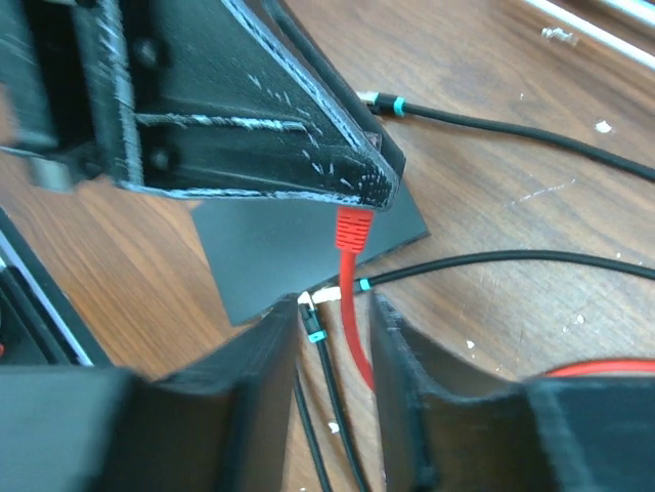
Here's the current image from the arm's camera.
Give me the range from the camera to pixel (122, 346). It's 0.365 meters away.
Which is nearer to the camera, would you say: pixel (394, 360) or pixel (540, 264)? pixel (394, 360)
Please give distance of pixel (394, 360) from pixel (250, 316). The distance is about 0.214 meters.
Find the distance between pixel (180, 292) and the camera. Pixel (180, 292) sits about 0.347 meters away.
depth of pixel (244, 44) Its depth is about 0.103 meters.
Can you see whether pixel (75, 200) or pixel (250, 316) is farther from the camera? Looks like pixel (75, 200).
